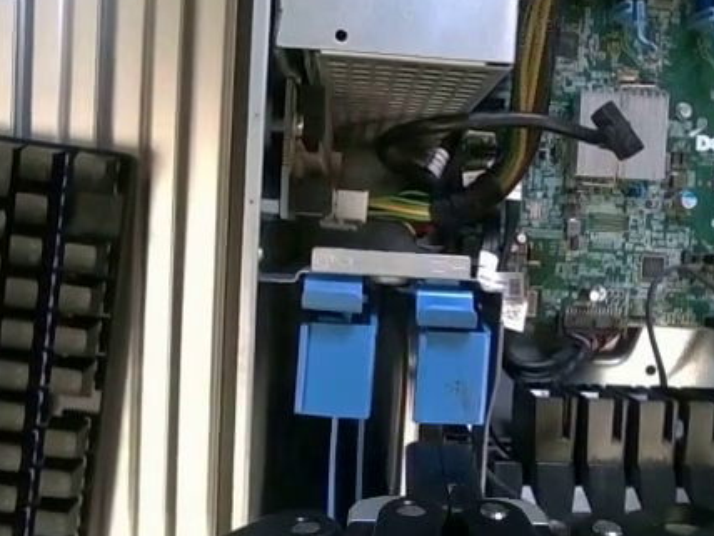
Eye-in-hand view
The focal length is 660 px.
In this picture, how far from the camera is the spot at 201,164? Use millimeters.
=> I'd estimate 336 millimeters.
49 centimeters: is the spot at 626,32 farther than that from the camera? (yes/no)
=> No
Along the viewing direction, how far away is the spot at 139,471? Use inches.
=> Somewhere near 13.5 inches.
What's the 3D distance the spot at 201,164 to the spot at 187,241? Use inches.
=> Just about 1.5 inches.
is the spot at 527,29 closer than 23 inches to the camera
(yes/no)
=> Yes
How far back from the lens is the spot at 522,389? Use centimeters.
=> The spot at 522,389 sits about 26.7 centimeters away.
